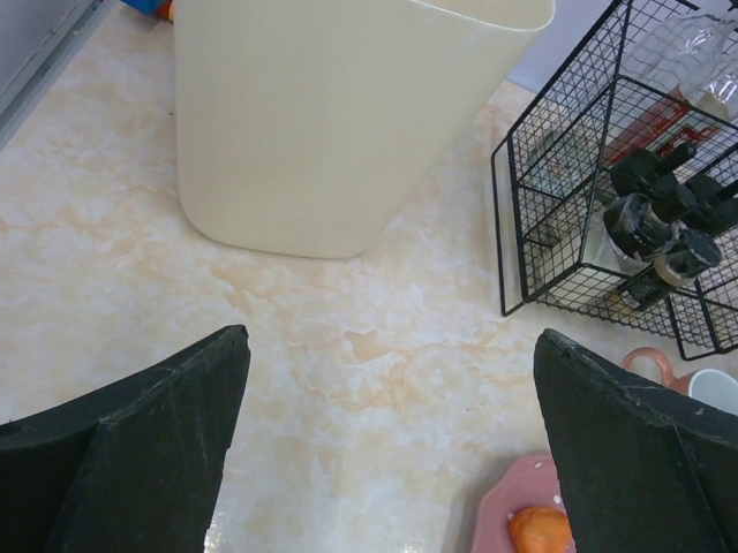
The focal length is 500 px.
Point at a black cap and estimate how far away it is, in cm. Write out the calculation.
Pixel: (671, 206)
Edges: (655, 214), (693, 193)
Size in pixels = √((693 − 655)² + (214 − 193)²) = 43 px
Actual size ≈ 3.4 cm
Distance from the camera = focal length × actual size / size in pixels = 500 × 3.4 / 43 = 39.5 cm
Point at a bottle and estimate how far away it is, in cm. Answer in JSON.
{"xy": [722, 98], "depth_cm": 44.2}
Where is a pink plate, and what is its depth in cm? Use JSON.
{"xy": [526, 489], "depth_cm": 41.3}
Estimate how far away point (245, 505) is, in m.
0.340
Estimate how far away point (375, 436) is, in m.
0.396
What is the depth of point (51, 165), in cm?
40.3
